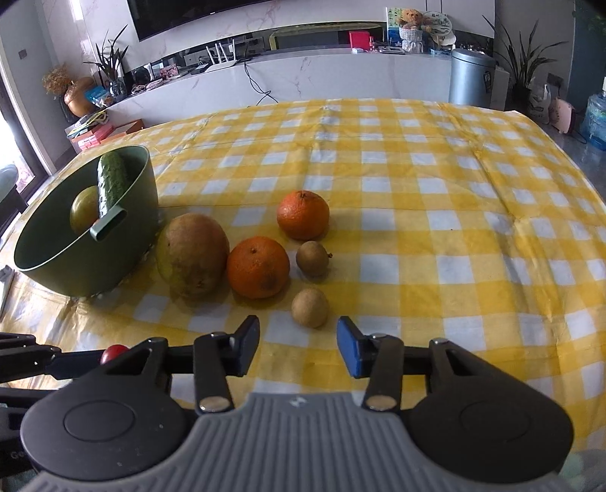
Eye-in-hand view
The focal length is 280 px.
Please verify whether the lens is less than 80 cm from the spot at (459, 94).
no

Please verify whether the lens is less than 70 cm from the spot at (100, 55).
no

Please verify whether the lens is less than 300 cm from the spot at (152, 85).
yes

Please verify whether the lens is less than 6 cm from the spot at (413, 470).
yes

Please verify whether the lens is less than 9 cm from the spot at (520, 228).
no

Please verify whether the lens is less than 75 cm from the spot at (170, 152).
yes

